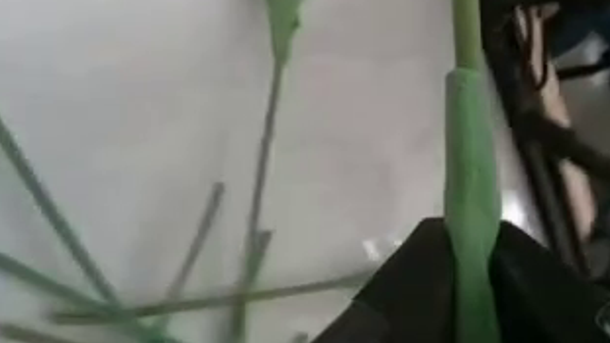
Can you tell if the spot at (503,265) is closer to the camera than the spot at (171,40)?
(A) Yes (B) No
A
How far does the spot at (526,208) lie from the point of view of this shot?
(A) 36.1 centimetres (B) 63.4 centimetres
B
Give the depth of the spot at (385,0) relative to the camera.
(A) 47.2 centimetres (B) 27.0 centimetres
A
Estimate how far from the lens the spot at (373,132) is.
(A) 21.9 centimetres (B) 44.2 centimetres (C) 89.0 centimetres
B
What's the range from the camera to the spot at (199,16)?
(A) 51.7 centimetres (B) 14.0 centimetres (C) 33.4 centimetres (D) 21.6 centimetres
C
camera to the spot at (308,214) distance pls
(A) 38.3 centimetres (B) 24.7 centimetres (C) 91.8 centimetres (D) 59.3 centimetres
A
